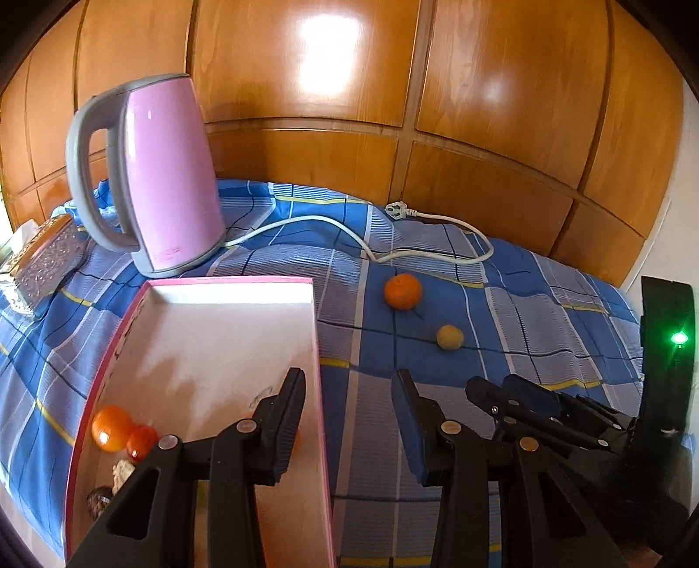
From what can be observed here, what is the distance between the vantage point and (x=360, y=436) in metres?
0.181

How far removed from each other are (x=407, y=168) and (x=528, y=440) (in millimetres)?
440

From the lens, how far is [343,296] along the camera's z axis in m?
0.291

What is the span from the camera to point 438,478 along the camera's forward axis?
0.063 meters

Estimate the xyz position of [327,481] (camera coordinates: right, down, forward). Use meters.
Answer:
(-0.011, 0.099, 0.127)

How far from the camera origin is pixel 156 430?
0.151 metres

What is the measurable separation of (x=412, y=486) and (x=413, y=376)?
0.099m

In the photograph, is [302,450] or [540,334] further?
[540,334]

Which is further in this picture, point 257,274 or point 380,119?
point 380,119

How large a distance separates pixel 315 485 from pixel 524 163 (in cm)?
54.8

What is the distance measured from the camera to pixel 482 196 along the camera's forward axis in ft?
1.362

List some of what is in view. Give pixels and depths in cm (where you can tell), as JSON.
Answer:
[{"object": "small red tomato", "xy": [140, 441], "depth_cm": 12.3}, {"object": "pink-rimmed shallow white tray", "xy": [255, 342], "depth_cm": 22.6}, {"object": "orange fruit", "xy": [109, 427]}, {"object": "grey handle", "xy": [115, 169]}]

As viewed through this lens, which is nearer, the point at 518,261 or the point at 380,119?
the point at 380,119

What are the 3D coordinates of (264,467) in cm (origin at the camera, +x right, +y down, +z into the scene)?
(-2.3, 4.6, 6.3)

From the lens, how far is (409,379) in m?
0.107

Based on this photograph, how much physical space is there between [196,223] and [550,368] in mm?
457

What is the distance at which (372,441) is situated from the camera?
0.585ft

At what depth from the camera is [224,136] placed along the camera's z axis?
0.366 m
